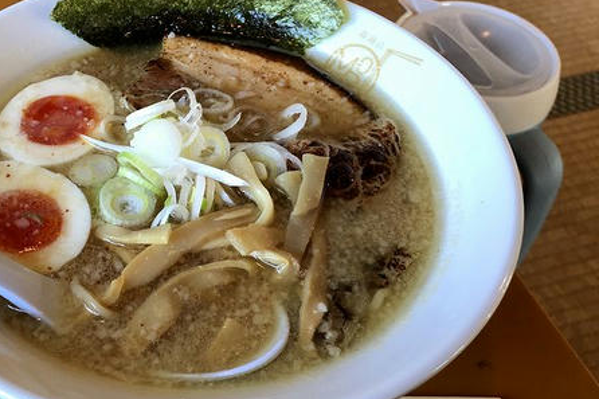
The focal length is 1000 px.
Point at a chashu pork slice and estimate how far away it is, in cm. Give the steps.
Pixel: (269, 96)
Endpoints: (161, 53), (395, 160)
Size in the image = √((395 - 161)² + (160 - 53)²) = 257 px
Physical size ≈ 10.3 cm
Distance = focal length × physical size / size in the image = 1000 × 10.3 / 257 = 40.1 cm
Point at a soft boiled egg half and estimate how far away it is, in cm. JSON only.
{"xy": [26, 214], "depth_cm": 34.9}
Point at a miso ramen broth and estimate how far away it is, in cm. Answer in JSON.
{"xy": [233, 294], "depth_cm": 33.8}
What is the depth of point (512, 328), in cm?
34.7
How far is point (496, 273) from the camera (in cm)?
30.2
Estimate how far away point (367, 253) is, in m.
0.351
